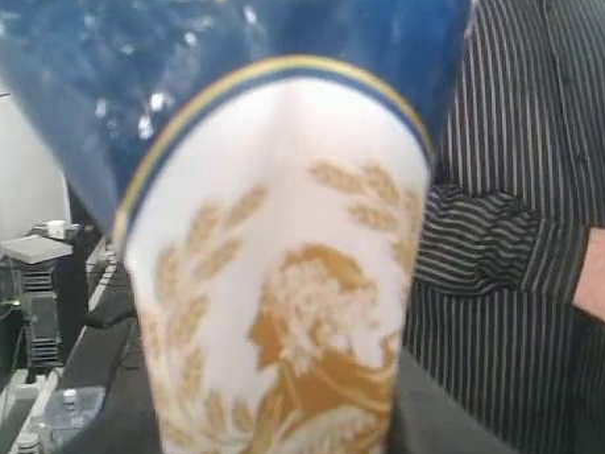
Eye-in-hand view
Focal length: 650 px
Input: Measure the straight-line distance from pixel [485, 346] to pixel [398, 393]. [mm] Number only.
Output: 639
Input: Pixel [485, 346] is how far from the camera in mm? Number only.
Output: 696
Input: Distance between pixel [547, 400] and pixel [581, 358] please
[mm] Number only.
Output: 58
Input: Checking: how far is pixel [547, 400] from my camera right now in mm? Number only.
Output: 718
